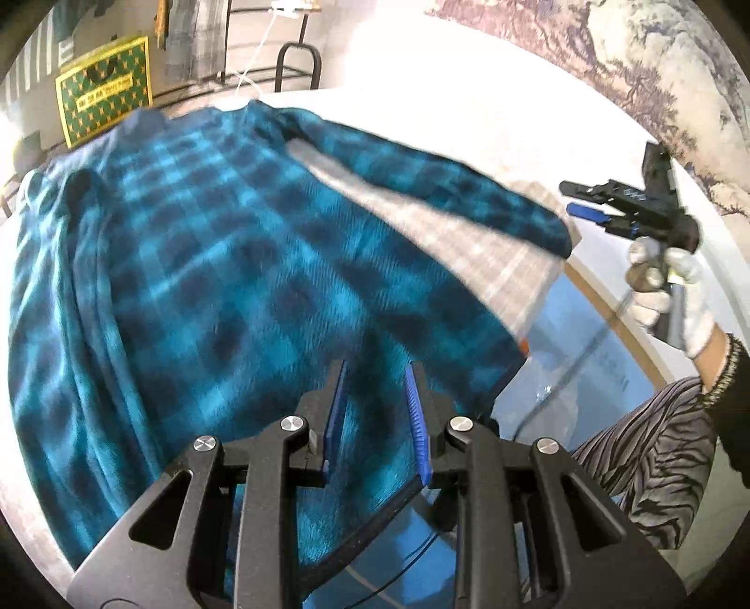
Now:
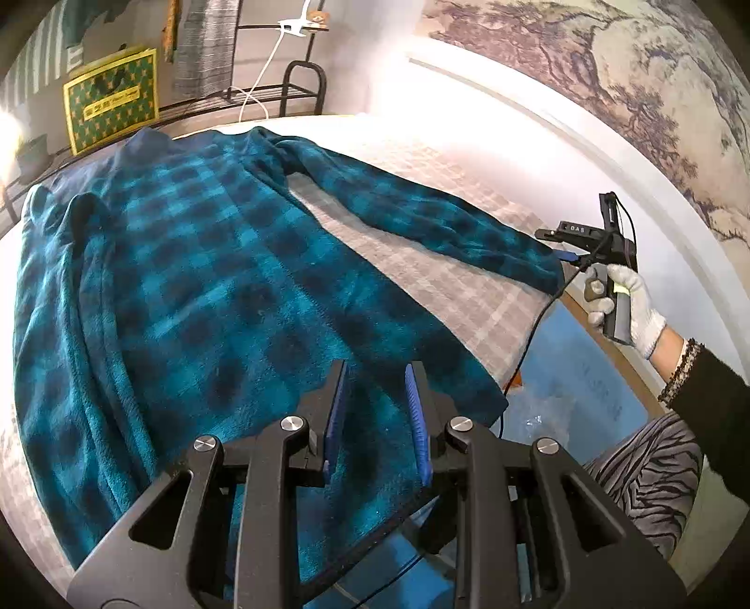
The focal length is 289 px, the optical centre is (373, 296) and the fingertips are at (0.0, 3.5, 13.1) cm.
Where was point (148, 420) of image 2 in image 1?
[141, 385]
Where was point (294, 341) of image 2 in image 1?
[298, 292]
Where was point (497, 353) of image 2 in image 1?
[511, 308]
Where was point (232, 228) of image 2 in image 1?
[231, 190]
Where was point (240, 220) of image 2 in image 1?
[239, 182]
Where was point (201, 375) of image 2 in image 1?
[198, 335]
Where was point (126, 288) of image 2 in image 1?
[121, 253]
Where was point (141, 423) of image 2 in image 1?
[133, 388]
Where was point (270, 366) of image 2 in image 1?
[273, 320]
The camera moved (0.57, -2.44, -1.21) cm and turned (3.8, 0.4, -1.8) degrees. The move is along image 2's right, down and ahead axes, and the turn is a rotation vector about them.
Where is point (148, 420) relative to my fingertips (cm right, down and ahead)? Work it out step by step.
In image 1: (141, 385)
Lens distortion: too large to triangulate
Depth by eye ≈ 14.1 cm
Right of the camera ≈ -15.7 cm
Down from the camera ≈ 8.6 cm
From the fingertips = (right, down, depth) - fingertips = (-15.7, 8.6, 14.1) - (0.0, 3.5, 13.1) = (-15.7, 5.1, 1.0) cm
If I closed now, would that point be between the fingertips? no
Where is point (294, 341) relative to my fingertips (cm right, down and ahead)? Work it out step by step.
In image 1: (298, 292)
Lens distortion: small
Without the rotation = (298, 292) rotated by (-3.8, -0.4, 1.8) degrees = (296, 309)
Parallax in y = 309 - 341 = -32 px
Pixels from centre = 309 - 296 = 13 px
Depth = (focal length · move down - pixels from centre · move ahead) / parallax = (289 · (-2.44) - 13 · (-1.21)) / (-32) = (-705.16 - (-15.73)) / (-32) = -689.43 / (-32) = 21.5 cm
Right of the camera ≈ -6.1 cm
Down from the camera ≈ 3.5 cm
From the fingertips = (right, down, depth) - fingertips = (-6.1, 3.5, 21.5) - (0.0, 3.5, 13.1) = (-6.1, 0.0, 8.4) cm
If I closed now, would that point be between the fingertips? no
